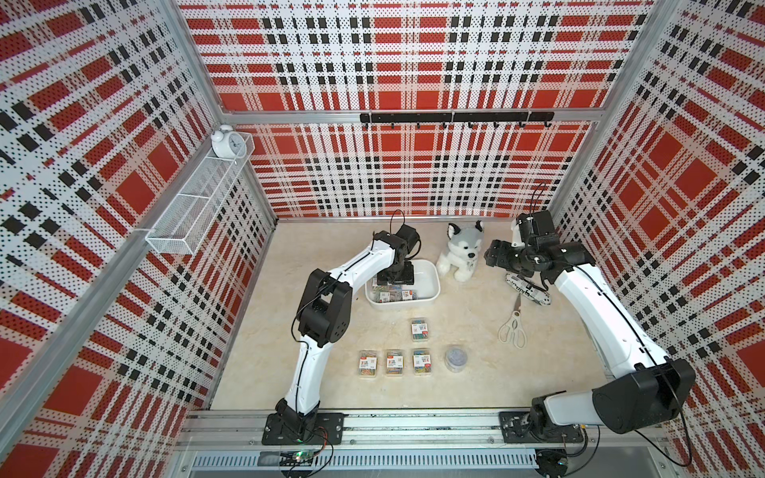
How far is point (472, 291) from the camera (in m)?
1.03
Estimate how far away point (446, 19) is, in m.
0.74
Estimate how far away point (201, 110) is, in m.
0.85
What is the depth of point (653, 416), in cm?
42.6
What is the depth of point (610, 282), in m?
0.93
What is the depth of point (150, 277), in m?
0.66
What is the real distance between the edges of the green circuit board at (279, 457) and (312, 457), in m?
0.10
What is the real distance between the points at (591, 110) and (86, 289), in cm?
132.8
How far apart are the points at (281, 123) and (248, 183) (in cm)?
27.7
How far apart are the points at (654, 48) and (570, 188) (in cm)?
45.9
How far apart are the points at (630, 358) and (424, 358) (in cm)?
52.7
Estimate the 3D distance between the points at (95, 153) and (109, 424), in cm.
52.2
